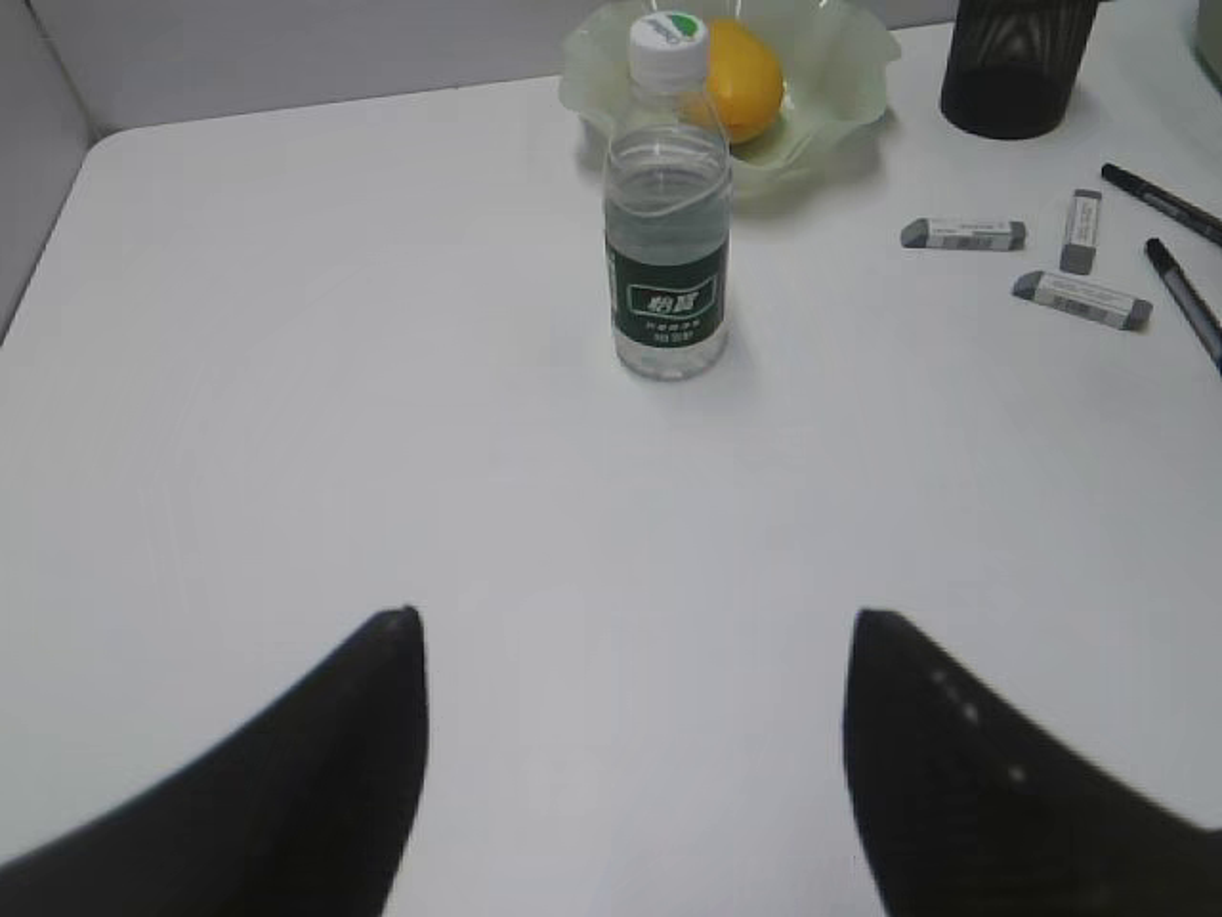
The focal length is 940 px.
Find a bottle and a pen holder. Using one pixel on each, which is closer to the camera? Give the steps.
Bottle: pixel (669, 153), depth ≈ 39.9 cm
Pen holder: pixel (1016, 48), depth ≈ 56.5 cm
Depths: 39.9 < 56.5
Closer: bottle
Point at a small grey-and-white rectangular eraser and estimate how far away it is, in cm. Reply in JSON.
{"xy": [1083, 211], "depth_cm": 53.2}
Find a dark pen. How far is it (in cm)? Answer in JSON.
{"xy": [1169, 268], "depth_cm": 50.0}
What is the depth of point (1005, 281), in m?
0.513
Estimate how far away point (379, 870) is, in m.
0.102
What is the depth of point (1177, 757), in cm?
34.1
